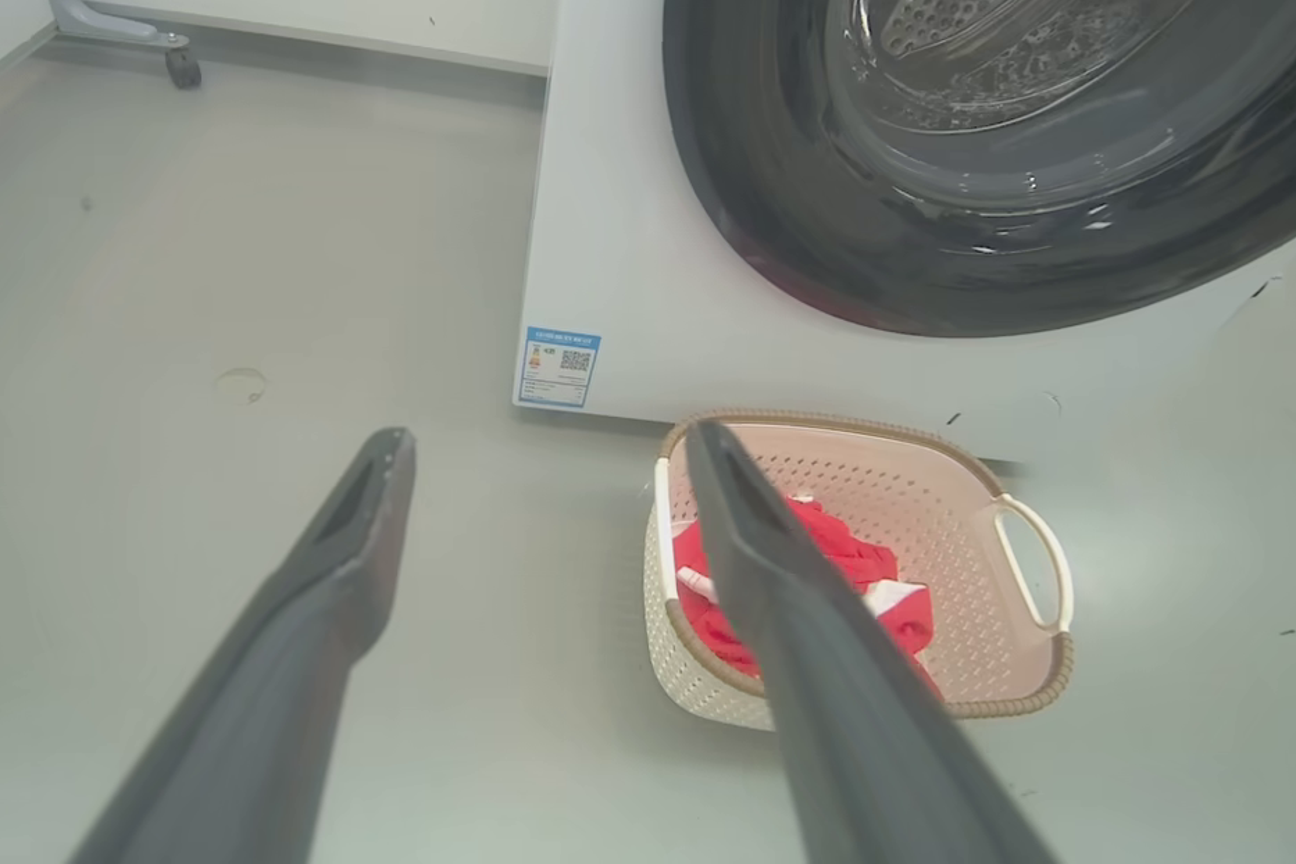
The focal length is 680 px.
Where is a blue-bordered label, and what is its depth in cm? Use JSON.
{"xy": [560, 354], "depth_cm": 64.2}
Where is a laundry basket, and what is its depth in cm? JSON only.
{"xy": [913, 493], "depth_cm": 61.7}
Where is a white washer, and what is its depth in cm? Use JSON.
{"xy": [666, 334], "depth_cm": 61.2}
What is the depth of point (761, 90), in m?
0.411
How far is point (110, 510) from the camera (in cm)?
59.4
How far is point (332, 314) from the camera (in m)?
0.785
